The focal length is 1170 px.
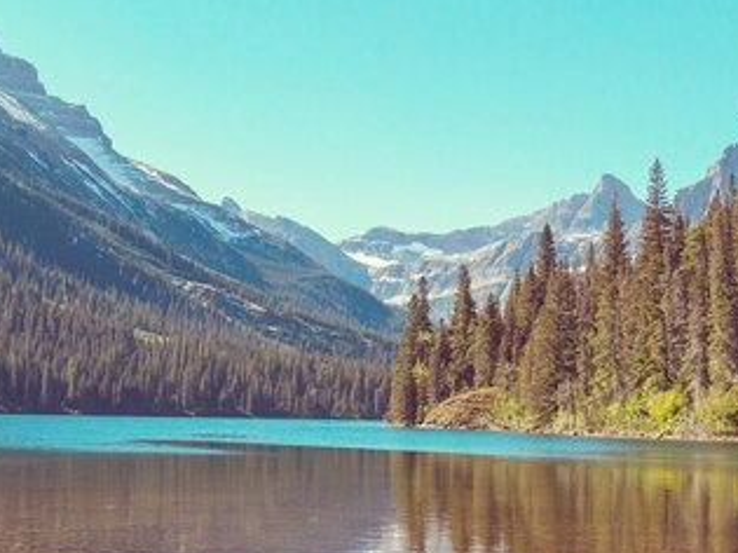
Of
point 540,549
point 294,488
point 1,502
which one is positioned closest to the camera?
point 540,549

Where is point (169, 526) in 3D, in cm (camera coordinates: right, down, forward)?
(-695, 872, 4029)

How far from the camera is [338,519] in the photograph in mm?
43783

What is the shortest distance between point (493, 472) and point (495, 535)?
35606 mm

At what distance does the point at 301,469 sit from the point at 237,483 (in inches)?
585

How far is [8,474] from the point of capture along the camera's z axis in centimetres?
6573

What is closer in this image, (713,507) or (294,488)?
(713,507)

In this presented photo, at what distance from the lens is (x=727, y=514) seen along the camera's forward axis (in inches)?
1794

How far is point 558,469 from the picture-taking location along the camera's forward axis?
7627 centimetres

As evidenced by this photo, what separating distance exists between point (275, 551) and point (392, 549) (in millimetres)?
3568

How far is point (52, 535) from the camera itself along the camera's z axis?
3664cm

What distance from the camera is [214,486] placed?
60.0m

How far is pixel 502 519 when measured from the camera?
145 ft

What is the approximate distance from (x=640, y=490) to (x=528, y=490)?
550 centimetres

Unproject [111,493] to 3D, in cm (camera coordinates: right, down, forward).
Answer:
(-1220, 1027, 5465)

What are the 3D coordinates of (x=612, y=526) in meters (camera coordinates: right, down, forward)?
(8.62, 8.86, 41.27)

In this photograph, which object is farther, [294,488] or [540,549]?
[294,488]

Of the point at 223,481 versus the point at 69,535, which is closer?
the point at 69,535

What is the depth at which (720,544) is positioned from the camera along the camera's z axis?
3575cm

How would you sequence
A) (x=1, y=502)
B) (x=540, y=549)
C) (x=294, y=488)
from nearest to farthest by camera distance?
1. (x=540, y=549)
2. (x=1, y=502)
3. (x=294, y=488)

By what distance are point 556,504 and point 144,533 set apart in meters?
19.6

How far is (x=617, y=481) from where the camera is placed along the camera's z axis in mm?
64590

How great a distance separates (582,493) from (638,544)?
2111 centimetres
